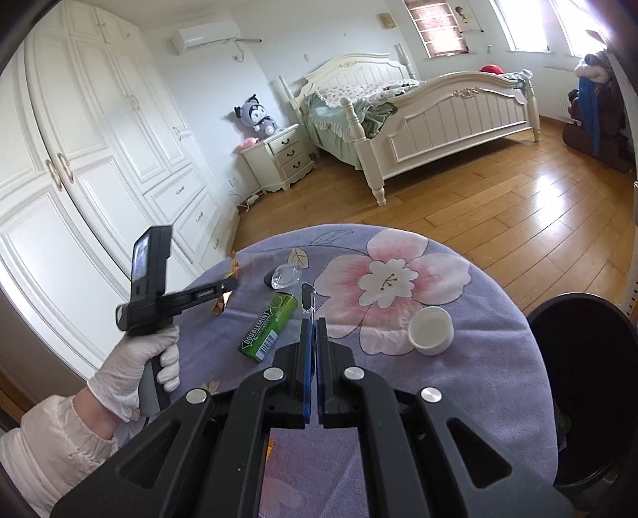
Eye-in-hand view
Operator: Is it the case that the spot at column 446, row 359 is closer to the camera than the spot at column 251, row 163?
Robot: Yep
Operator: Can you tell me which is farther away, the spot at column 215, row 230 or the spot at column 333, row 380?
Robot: spot at column 215, row 230
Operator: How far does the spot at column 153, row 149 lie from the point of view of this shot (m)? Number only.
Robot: 1.172
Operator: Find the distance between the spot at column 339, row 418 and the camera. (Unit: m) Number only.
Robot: 0.065
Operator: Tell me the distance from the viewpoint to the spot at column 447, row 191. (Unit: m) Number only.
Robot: 1.315
